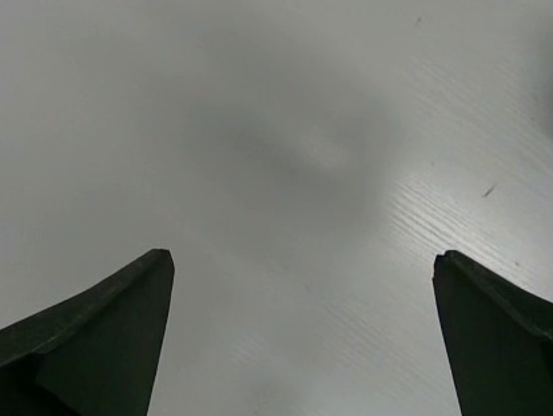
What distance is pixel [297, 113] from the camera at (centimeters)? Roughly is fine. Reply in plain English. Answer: Pixel [297, 113] sits about 39 centimeters away.
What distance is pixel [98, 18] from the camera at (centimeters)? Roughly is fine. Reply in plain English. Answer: Pixel [98, 18] sits about 40 centimeters away.
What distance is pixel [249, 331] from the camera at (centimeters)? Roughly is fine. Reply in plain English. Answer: Pixel [249, 331] sits about 41 centimeters away.
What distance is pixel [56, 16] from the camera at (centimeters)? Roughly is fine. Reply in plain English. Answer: Pixel [56, 16] sits about 41 centimeters away.
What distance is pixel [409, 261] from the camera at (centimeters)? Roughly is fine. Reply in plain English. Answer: Pixel [409, 261] sits about 39 centimeters away.
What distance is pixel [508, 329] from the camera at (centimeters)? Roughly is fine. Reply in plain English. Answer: Pixel [508, 329] sits about 9 centimeters away.
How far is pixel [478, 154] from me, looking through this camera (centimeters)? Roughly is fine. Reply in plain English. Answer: About 37 centimeters.
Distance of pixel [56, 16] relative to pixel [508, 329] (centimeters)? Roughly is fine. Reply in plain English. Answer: That's roughly 41 centimeters.
